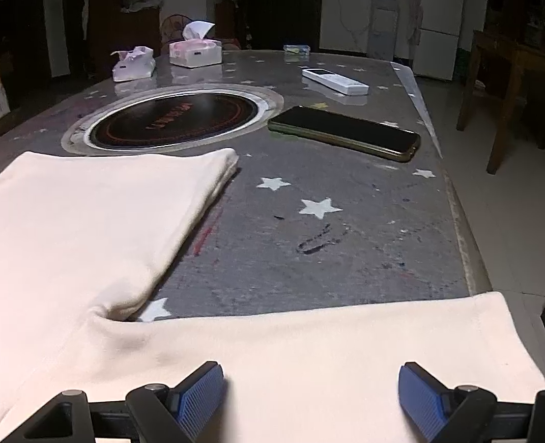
I'd like the distance from the camera to the point at column 461, row 178.

1.864 m

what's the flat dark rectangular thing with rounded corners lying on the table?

It looks like a smartphone lying flat.

If I'm looking through this camera, how far away is the white remote near column 336, row 81?

0.600 m

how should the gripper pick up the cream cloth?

pinch a raised fold gently

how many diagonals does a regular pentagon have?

A regular pentagon has five diagonals.

nearer the camera? the phone near column 343, row 132 or the round black hob near column 177, row 119

the phone

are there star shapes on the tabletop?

Yes, there are pale stars scattered on the dark surface.

